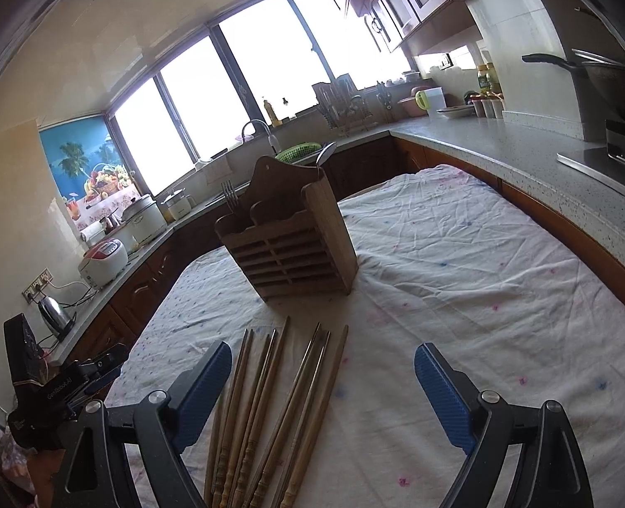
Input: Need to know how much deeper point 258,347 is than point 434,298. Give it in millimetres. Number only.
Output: 50
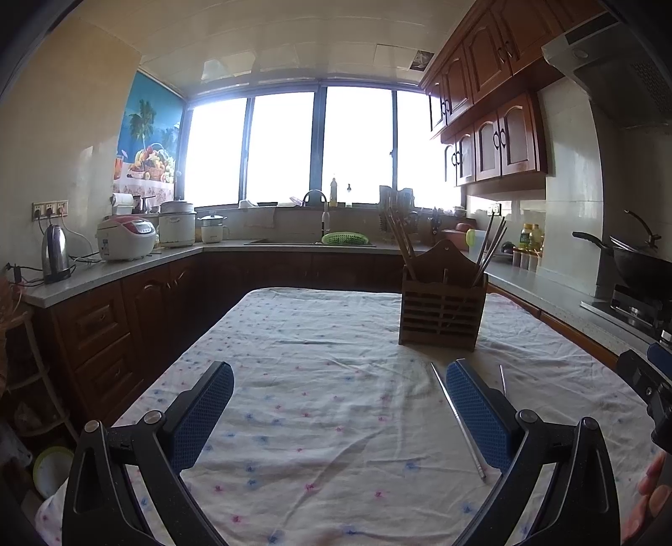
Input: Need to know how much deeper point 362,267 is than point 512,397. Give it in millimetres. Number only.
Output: 1220
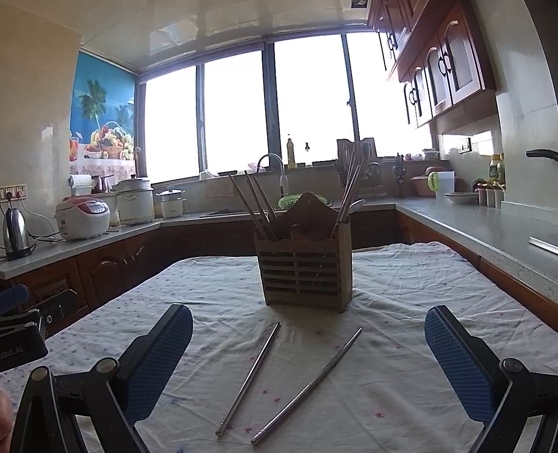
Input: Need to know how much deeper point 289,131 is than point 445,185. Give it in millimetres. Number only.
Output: 836
